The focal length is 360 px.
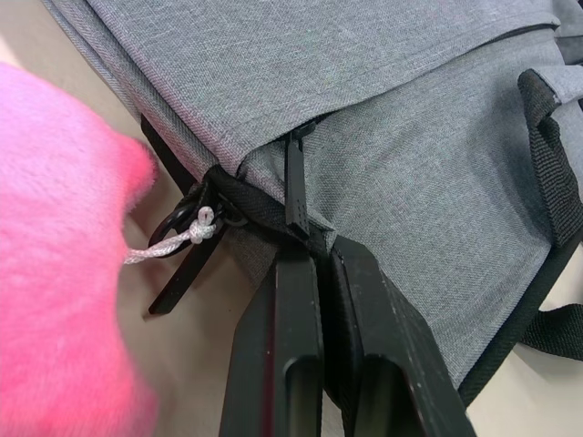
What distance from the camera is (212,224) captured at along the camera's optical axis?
0.317ft

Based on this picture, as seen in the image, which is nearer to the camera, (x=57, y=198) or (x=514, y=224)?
(x=57, y=198)

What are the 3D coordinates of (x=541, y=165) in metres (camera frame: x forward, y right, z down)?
(0.141, 0.101, -0.022)

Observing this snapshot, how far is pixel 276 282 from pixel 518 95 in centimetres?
16.6

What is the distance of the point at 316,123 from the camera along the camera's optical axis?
10.8cm

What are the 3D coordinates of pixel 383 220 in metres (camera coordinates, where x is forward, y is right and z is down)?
(0.107, 0.028, 0.001)

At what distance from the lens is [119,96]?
0.116m

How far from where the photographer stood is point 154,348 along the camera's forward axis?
0.110 m

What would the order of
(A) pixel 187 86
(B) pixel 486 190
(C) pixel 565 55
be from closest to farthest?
(A) pixel 187 86
(B) pixel 486 190
(C) pixel 565 55

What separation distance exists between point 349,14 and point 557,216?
0.366 feet

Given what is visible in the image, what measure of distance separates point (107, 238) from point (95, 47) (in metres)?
0.069

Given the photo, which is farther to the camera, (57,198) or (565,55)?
(565,55)

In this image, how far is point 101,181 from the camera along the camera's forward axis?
0.081 metres

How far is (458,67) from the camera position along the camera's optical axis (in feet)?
0.487

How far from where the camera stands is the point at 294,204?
0.082 m

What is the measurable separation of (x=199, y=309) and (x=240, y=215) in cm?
4.3

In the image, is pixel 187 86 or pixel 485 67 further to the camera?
pixel 485 67

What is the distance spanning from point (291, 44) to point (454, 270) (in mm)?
89

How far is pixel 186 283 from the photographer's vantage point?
0.114 m

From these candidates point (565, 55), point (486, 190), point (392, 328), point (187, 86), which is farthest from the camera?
point (565, 55)

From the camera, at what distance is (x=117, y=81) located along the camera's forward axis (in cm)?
11.0

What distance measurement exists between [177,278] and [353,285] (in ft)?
0.213

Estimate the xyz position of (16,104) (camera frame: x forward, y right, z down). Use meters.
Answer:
(0.077, -0.061, -0.026)
